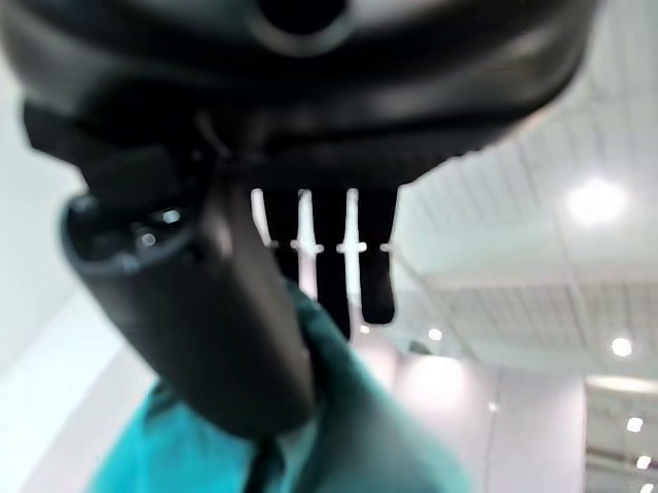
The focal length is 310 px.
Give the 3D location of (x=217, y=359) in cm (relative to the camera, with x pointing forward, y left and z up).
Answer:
(6.5, 2.3, -2.2)

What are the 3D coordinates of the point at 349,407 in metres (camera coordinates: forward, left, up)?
(0.083, -0.006, -0.040)

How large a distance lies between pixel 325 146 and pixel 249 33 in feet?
0.072

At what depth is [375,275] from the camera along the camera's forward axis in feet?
0.430

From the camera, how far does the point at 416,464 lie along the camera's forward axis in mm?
80

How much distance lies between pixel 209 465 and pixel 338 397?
0.119 ft

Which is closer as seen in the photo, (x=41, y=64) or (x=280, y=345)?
(x=41, y=64)

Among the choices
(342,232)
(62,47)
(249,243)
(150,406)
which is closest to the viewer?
(62,47)

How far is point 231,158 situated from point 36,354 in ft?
4.776

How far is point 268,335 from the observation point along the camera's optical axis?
0.217ft

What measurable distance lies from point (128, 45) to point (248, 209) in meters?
0.032

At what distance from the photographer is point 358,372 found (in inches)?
3.49

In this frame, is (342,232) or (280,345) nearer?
(280,345)

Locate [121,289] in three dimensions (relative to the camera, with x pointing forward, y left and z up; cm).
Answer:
(5.4, 3.6, -0.6)

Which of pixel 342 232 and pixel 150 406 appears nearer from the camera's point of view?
pixel 150 406

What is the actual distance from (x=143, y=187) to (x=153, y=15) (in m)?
0.025

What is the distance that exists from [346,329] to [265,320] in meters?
0.075

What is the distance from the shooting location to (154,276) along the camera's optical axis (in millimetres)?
53

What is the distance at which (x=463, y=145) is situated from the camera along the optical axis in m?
0.060

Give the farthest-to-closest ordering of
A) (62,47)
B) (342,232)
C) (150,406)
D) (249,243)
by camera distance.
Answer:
1. (342,232)
2. (150,406)
3. (249,243)
4. (62,47)

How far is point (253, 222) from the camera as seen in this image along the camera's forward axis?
67 mm

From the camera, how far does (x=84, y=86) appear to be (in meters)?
0.046

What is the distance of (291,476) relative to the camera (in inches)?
3.13
